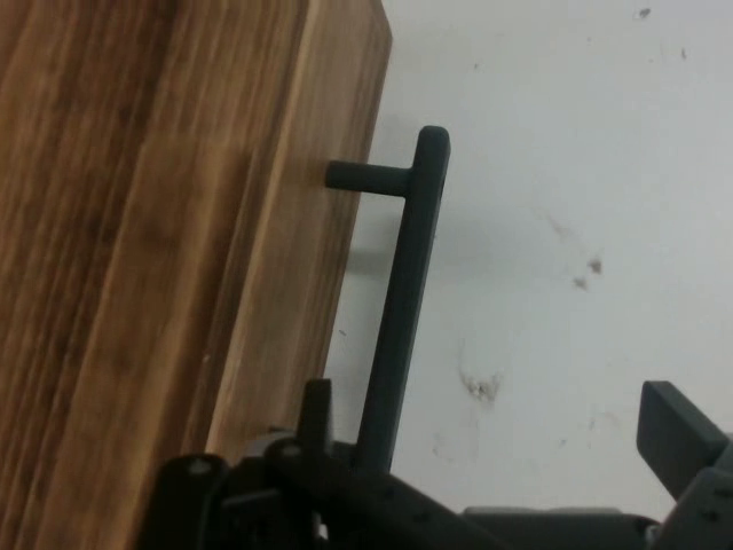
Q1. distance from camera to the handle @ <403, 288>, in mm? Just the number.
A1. 311

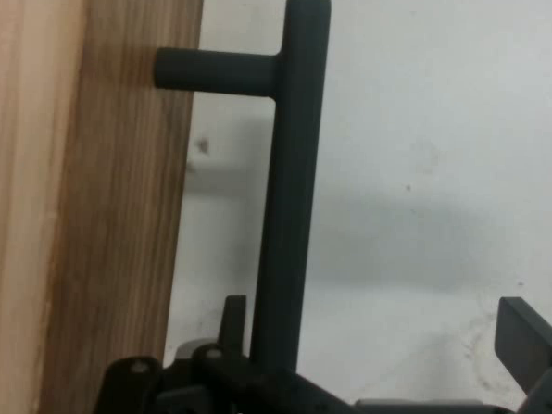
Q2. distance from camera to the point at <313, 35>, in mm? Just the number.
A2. 149

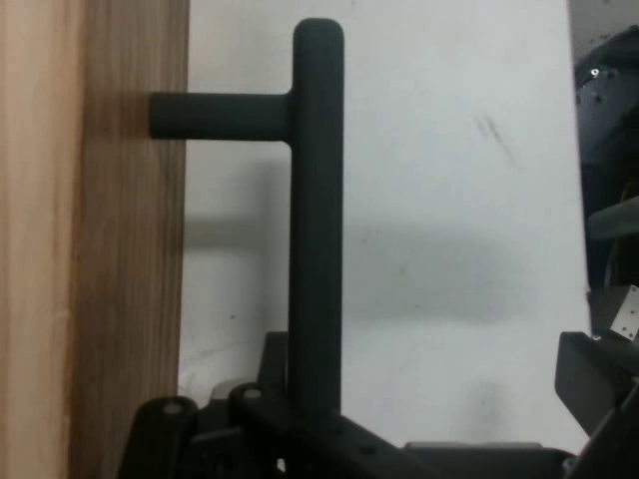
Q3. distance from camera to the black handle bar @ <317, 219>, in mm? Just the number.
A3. 141

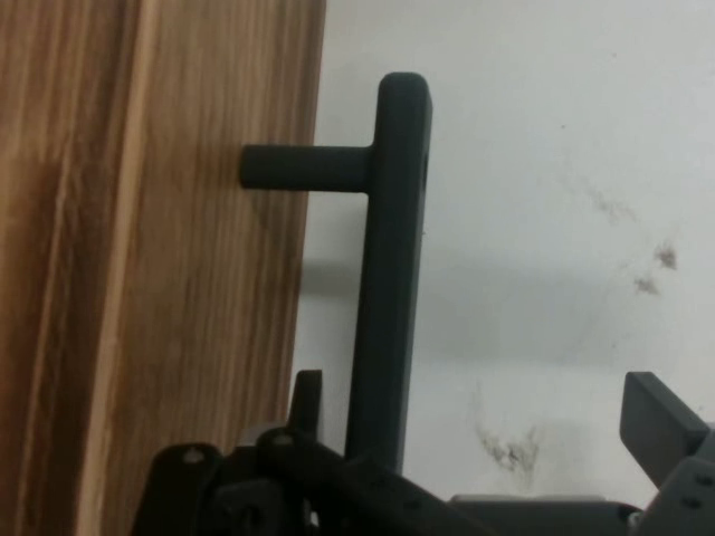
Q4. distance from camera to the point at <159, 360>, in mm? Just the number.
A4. 169

